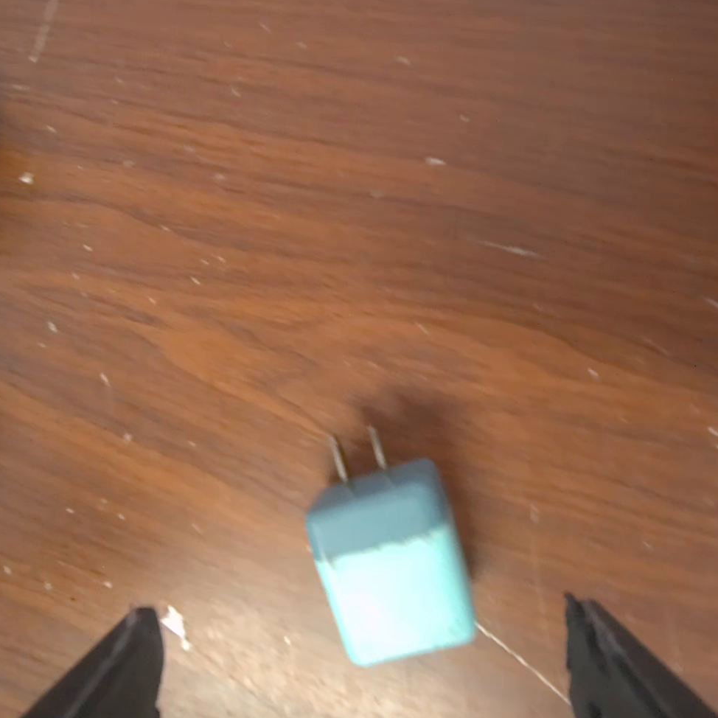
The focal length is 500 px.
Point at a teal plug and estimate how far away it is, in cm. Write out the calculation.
Location: (381, 528)
Endpoints: (316, 563), (455, 525)
Size in the image = √((455 - 316)² + (563 - 525)²) = 144 px
Physical size ≈ 4.0 cm
Depth = focal length · physical size / size in the image = 500 · 4.0 / 144 = 13.9 cm
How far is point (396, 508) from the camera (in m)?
0.14
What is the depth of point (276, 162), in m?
0.16
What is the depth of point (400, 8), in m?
0.15
